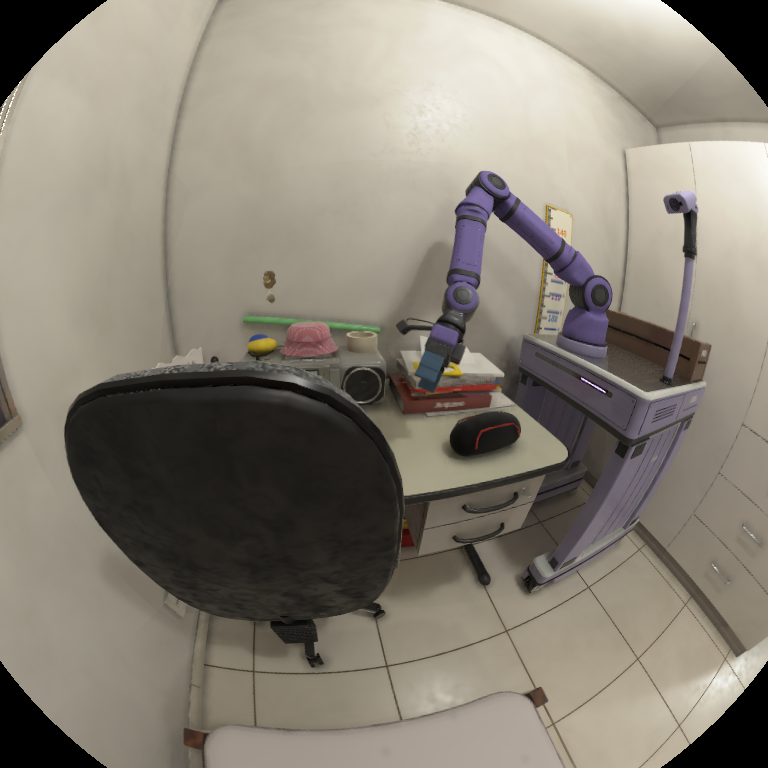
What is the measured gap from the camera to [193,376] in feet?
0.59

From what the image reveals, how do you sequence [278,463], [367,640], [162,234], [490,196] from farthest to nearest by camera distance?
[367,640] > [162,234] > [490,196] > [278,463]

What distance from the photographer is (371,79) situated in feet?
1.97

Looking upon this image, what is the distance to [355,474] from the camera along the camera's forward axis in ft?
0.80

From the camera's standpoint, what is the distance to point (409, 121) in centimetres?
70.2

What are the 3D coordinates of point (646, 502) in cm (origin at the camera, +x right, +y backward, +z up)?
(119.7, -82.6, -54.0)

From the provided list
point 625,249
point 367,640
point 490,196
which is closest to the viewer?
point 490,196

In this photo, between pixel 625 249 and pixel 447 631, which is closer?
pixel 447 631

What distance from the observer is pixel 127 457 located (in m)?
0.18

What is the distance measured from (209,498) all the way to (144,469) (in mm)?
69

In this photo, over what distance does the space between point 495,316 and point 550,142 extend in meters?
0.89

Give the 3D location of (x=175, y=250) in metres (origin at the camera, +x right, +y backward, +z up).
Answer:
(-0.720, -0.725, 0.461)

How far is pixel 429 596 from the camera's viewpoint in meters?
0.92

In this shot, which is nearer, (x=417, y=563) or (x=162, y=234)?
(x=162, y=234)

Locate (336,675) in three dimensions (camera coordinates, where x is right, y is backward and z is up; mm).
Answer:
(-160, -592, -984)

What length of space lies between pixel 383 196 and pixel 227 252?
0.55 meters

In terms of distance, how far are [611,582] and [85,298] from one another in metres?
2.14

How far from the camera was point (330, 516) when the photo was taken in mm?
266

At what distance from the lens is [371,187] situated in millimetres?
792

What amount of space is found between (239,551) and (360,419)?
23.1 cm

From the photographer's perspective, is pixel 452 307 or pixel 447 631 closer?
pixel 452 307

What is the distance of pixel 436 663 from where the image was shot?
2.106 feet

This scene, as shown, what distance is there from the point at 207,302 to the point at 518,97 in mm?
1527
